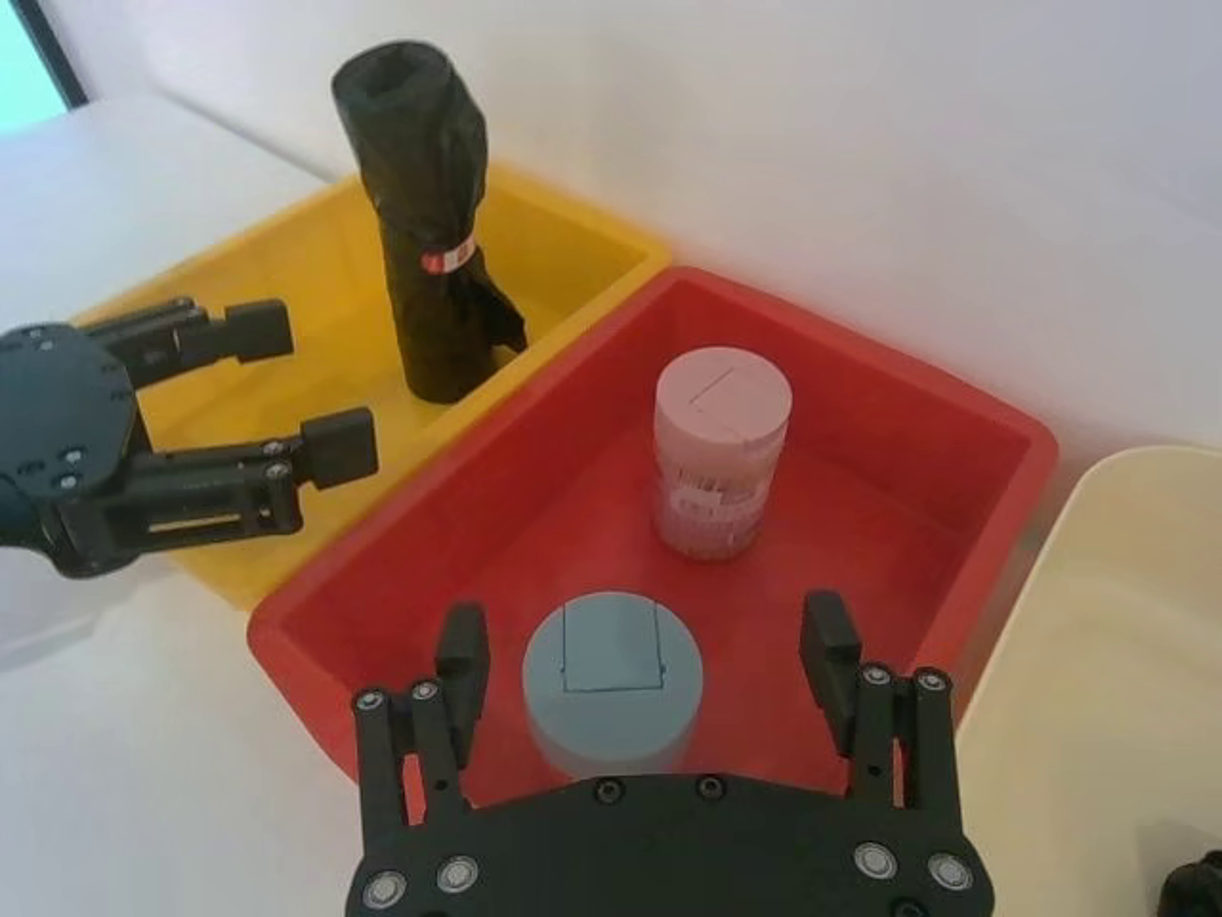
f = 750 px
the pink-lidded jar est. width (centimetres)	5
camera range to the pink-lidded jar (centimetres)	27
